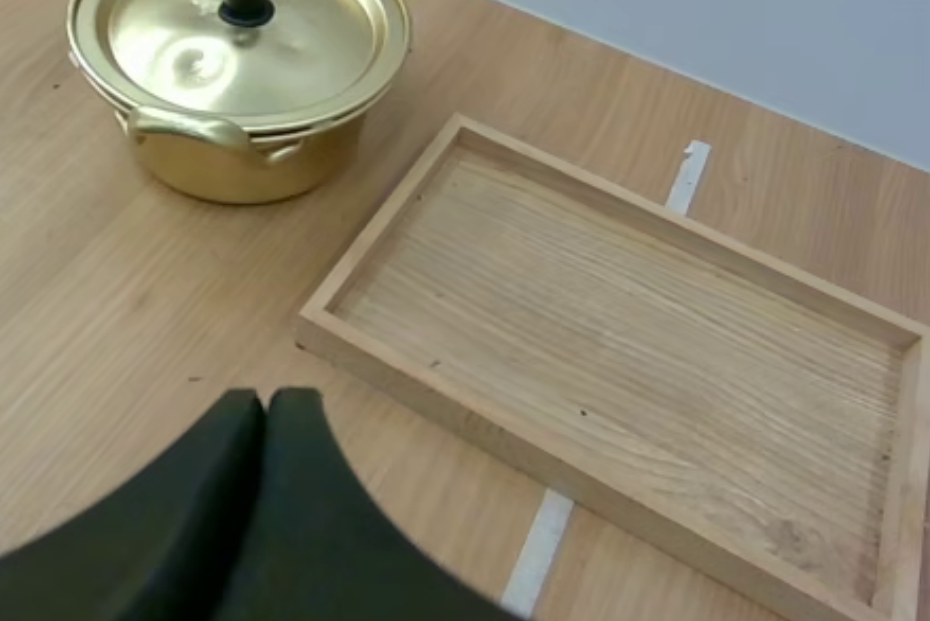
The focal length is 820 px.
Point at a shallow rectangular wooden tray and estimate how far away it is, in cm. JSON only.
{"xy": [369, 242], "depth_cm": 38.8}
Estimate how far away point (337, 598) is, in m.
0.06
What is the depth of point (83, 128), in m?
0.45
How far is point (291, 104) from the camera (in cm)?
37.6
